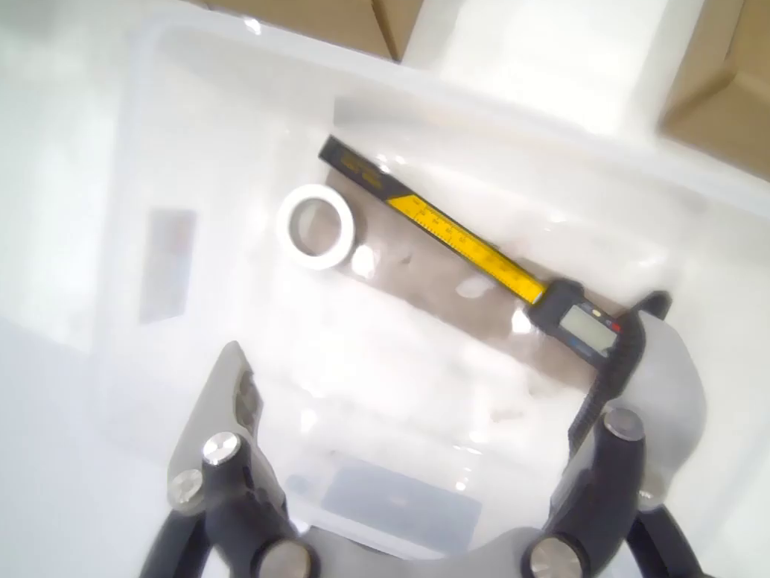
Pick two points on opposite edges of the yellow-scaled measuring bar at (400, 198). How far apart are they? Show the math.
Real size ~ 16.1 cm
Edge pixels: (324, 145), (541, 295)
Size in pixels = sqrt((541 - 324)**2 + (295 - 145)**2) = 264 px
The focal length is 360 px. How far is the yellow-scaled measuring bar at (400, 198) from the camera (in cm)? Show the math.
Depth = focal length * real size / size in pixels = 360 * 16.1 / 264 = 22.0 cm
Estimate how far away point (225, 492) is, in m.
0.072
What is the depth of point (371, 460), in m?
0.265
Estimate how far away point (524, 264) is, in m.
0.226
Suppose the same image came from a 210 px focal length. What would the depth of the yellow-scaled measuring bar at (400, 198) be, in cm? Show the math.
Depth = focal length * real size / size in pixels = 210 * 16.1 / 264 = 12.8 cm
